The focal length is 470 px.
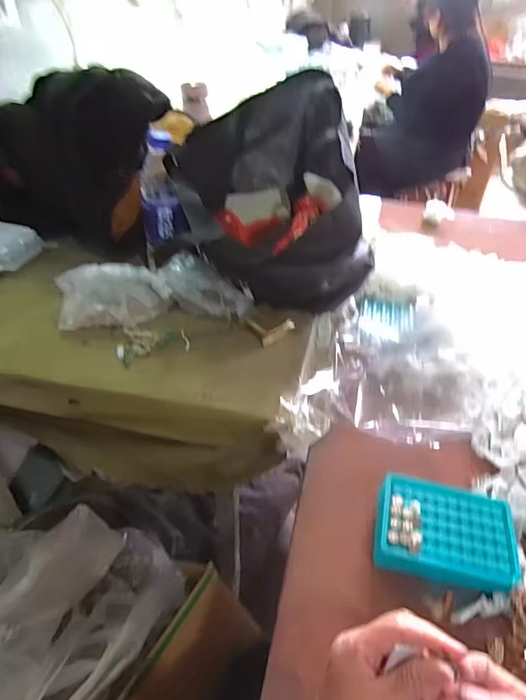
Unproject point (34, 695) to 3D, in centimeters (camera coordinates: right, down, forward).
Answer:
(-25.0, 38.2, 52.1)

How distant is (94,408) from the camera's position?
0.617 m

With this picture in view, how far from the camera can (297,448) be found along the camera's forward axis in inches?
22.37

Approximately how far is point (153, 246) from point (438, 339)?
485 mm

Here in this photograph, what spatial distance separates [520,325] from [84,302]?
68.0 centimetres

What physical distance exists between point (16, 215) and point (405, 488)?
0.854 metres

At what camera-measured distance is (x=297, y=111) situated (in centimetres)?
88.4

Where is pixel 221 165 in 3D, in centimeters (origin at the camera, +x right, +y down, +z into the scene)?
(-7.1, -32.8, 84.5)

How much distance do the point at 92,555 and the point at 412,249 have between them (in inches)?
31.81

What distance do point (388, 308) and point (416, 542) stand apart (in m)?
0.456

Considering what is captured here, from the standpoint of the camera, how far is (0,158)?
875 mm

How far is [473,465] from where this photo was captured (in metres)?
0.564

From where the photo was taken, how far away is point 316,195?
772 mm

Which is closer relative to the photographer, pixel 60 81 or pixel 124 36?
pixel 60 81

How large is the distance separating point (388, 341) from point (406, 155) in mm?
1776

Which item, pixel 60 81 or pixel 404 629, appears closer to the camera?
pixel 404 629

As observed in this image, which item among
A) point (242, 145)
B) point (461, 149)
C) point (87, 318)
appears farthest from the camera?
point (461, 149)

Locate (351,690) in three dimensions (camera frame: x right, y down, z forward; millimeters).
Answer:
(57, 216, 286)

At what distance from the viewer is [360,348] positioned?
70.2 cm

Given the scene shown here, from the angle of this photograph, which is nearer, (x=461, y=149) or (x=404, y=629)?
(x=404, y=629)

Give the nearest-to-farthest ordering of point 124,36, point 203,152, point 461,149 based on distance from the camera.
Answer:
point 203,152, point 124,36, point 461,149

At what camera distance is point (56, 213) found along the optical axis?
908 mm

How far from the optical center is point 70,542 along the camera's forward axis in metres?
0.644
